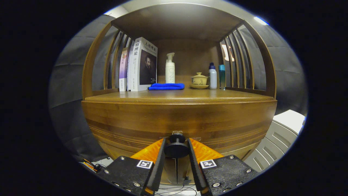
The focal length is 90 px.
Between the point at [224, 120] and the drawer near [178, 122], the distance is three inches.
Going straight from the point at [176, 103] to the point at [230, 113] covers four inches.
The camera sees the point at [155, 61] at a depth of sixteen inches.
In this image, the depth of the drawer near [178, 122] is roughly six inches.
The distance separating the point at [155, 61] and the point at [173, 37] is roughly nine inches.
